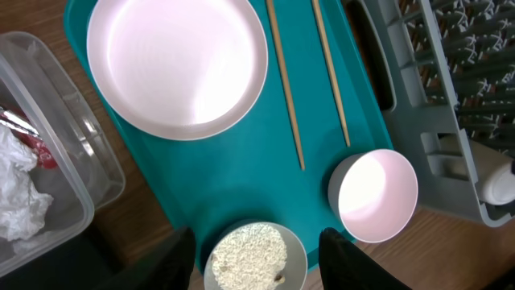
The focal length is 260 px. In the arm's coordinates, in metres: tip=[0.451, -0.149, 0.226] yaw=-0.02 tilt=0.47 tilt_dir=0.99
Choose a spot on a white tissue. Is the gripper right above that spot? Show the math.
White tissue: pixel (24, 204)
Where the gripper would land: (207, 162)
Offset right in the image ≈ -0.176 m
Offset up in the image ≈ -0.034 m
Image right, in the arm's axes = (cos(yaw), sin(yaw)) = (cos(-0.02), sin(-0.02)) = (1.000, -0.020)
Image up, in the arm's axes = (-sin(yaw), cos(yaw)) = (0.020, 1.000)
Move = offset right × image right + offset up × image up = -0.176 × (1.000, -0.020) + (-0.034) × (0.020, 1.000) = (-0.177, -0.030) m
Target = tip + move = (0.451, -0.149) + (-0.177, -0.030) = (0.274, -0.179) m
Distance to move = √((-0.177)² + (-0.030)²) = 0.180 m
Lined up (within 0.02 m)? 0.180 ≥ 0.02, so no
